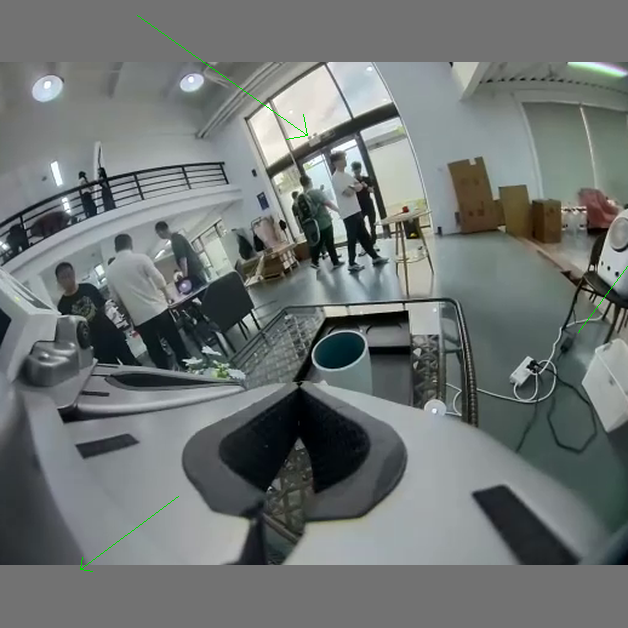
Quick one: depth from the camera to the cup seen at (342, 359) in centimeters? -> 30cm.
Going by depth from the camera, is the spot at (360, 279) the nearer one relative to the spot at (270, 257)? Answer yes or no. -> Yes.
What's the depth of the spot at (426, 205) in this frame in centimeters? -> 300cm.
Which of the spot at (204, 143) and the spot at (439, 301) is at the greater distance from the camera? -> The spot at (204, 143).
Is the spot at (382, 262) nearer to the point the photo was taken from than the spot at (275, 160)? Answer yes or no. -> Yes.
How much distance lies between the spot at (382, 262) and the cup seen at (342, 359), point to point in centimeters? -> 267cm.
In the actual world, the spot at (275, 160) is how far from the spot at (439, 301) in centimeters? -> 508cm.
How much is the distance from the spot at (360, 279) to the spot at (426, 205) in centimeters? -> 239cm.
